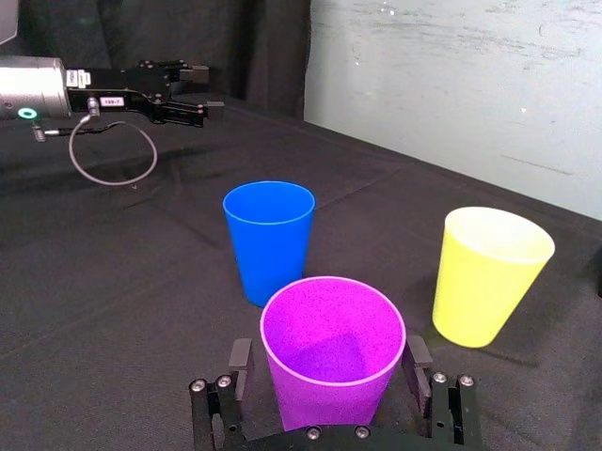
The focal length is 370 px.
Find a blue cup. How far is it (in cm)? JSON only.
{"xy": [268, 213], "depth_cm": 29.4}
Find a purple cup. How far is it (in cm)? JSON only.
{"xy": [333, 333], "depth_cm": 20.6}
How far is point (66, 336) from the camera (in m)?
0.26
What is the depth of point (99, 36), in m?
0.73
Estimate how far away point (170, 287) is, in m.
0.30
